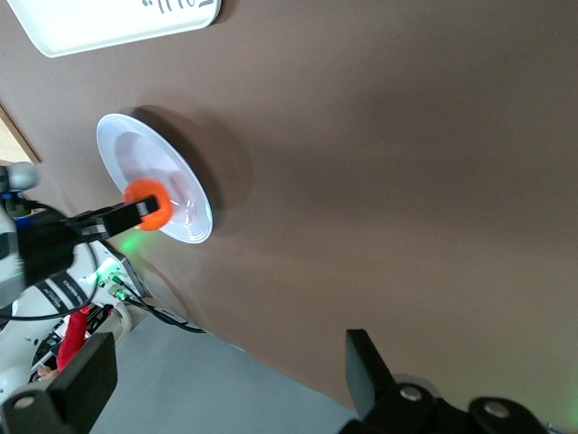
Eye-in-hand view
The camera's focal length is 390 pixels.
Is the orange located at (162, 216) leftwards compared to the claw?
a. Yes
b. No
a. Yes

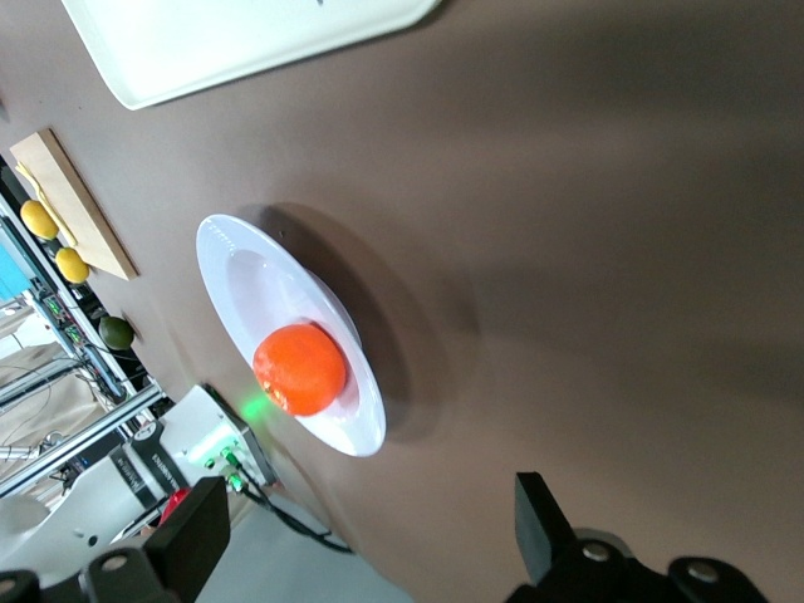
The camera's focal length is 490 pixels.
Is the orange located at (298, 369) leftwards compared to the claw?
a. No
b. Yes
b. Yes

